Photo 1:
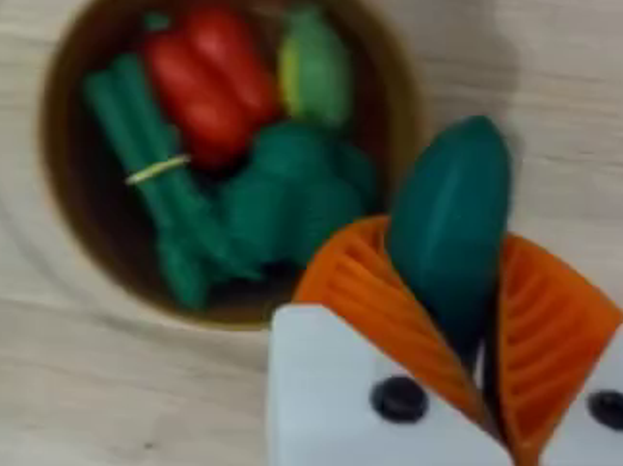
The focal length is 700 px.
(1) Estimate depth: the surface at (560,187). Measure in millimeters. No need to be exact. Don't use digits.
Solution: three hundred forty-five millimetres
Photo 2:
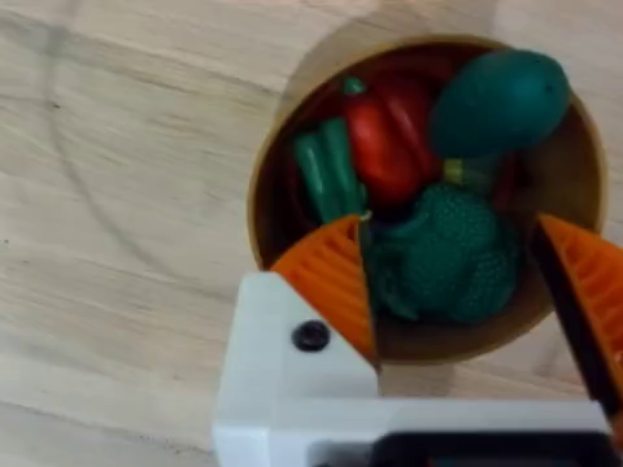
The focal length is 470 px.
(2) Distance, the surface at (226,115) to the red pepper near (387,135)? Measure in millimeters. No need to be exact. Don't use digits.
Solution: one hundred fifteen millimetres
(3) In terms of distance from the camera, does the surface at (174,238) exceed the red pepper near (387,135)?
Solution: yes
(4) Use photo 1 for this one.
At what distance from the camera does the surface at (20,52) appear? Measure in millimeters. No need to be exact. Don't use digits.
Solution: three hundred thirty-four millimetres
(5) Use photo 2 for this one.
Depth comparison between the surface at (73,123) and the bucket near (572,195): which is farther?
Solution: the surface at (73,123)
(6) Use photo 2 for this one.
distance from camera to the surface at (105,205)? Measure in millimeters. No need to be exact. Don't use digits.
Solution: two hundred ninety-one millimetres
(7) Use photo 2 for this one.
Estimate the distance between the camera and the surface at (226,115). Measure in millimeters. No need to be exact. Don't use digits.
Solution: two hundred sixty-eight millimetres
